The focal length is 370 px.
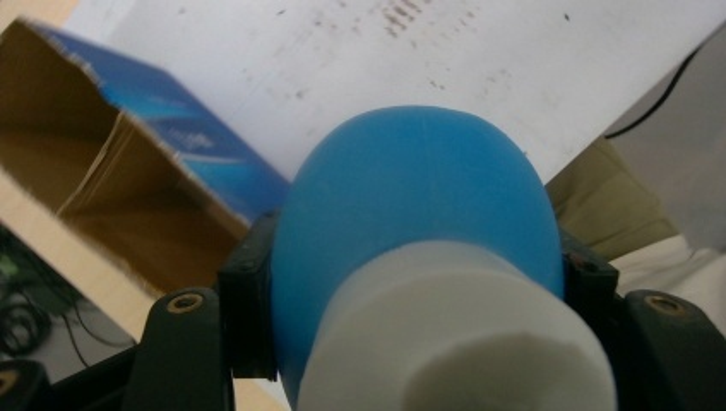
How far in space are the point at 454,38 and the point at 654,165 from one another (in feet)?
3.409

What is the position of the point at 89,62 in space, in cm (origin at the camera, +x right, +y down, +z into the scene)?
(-20.5, -10.8, 27.6)

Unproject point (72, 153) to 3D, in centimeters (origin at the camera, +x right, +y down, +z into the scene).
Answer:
(-27.1, -4.9, 34.3)

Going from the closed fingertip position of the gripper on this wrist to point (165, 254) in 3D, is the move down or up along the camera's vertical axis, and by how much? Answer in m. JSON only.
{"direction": "down", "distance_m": 0.035}

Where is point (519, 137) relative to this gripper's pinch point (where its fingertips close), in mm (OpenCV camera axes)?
(158, -81, 285)

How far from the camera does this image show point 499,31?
1.250 feet

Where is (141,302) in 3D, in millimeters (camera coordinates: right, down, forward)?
(-293, 127, 487)

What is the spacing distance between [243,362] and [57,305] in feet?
5.041

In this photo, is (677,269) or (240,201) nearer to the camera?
(240,201)

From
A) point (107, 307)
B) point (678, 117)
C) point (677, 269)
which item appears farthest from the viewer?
point (678, 117)

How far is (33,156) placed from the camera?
1.001 ft

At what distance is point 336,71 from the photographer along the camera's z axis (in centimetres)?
40.0

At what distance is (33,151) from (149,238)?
0.117 m

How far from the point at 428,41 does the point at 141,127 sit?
28.4cm

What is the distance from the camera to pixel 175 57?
1.350 feet

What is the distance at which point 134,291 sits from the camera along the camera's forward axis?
485mm

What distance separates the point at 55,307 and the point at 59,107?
1224mm

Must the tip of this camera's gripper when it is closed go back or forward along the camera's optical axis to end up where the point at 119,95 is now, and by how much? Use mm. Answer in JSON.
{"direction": "forward", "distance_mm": 150}

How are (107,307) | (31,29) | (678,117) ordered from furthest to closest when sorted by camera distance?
1. (678,117)
2. (107,307)
3. (31,29)

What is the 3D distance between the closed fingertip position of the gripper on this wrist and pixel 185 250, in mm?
299

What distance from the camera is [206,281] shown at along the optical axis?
1.103 feet

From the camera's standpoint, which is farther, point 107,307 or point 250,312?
point 107,307

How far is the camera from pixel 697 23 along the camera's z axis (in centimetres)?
36.8

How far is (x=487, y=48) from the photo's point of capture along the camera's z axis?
385 mm

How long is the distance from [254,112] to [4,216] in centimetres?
37.3

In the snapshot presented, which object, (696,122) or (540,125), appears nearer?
(540,125)

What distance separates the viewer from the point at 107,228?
298 millimetres
